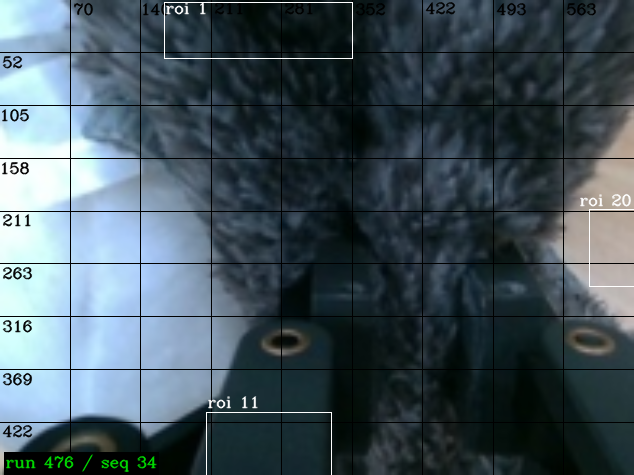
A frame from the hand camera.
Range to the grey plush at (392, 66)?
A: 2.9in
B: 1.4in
A

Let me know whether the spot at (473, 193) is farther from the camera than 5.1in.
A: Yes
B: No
B

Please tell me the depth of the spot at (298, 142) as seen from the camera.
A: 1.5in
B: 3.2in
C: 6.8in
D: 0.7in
B

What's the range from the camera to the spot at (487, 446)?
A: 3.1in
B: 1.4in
A

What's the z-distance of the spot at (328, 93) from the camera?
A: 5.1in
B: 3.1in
B

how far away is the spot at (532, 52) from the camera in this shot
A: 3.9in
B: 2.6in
B

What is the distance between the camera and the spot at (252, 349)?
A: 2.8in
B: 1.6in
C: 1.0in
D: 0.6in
A

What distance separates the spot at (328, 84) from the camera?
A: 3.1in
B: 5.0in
A

